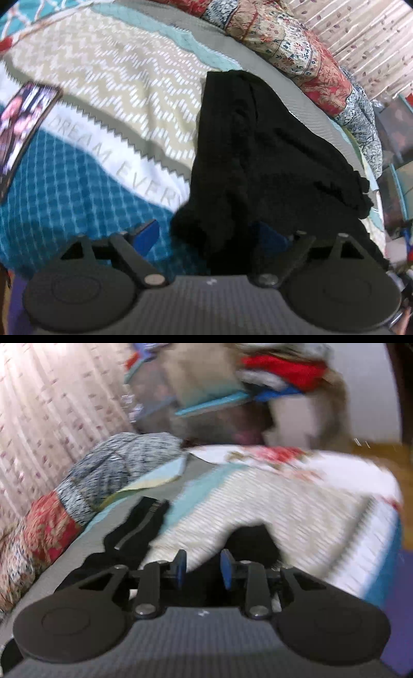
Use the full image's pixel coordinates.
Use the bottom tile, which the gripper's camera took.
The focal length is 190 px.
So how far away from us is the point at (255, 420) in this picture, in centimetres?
54.1

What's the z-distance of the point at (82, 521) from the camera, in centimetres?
62.4

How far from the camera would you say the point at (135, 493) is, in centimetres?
61.7

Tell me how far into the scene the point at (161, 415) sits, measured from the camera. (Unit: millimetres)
875

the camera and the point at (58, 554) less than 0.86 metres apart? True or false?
True.

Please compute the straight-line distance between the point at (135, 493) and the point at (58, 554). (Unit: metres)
0.399

